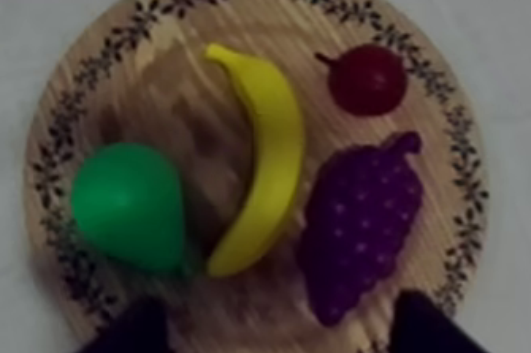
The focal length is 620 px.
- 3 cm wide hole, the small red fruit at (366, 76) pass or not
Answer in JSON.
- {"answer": false}
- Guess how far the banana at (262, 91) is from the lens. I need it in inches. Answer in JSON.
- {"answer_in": 14.8}
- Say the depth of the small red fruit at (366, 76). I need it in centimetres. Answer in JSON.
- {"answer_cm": 37.9}
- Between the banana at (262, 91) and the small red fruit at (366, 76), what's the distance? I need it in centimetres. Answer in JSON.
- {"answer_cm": 6.6}
